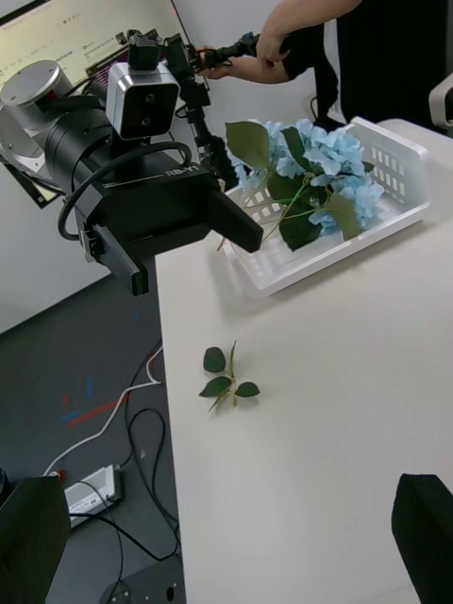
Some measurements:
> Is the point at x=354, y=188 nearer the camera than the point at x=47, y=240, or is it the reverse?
The point at x=354, y=188.
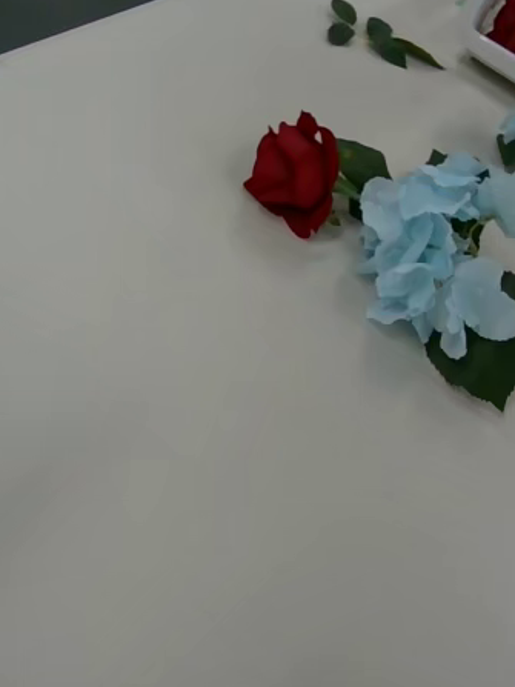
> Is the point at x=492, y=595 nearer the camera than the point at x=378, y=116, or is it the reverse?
The point at x=492, y=595.
